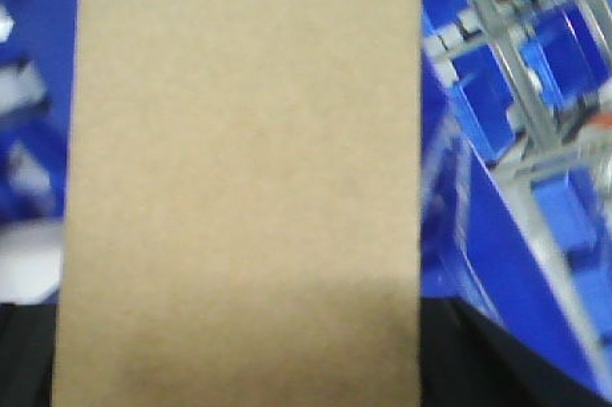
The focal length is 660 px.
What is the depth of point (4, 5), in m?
0.383
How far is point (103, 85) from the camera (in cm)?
9.4
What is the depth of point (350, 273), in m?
0.090
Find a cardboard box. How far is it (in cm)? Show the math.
Location: (242, 189)
Edge pixels: (69, 187), (419, 187)
Apparent size = 419 - 69 = 350 px
Physical size ≈ 5.0 cm
Distance = focal length × physical size / apparent size = 660 × 5.0 / 350 = 9.4 cm
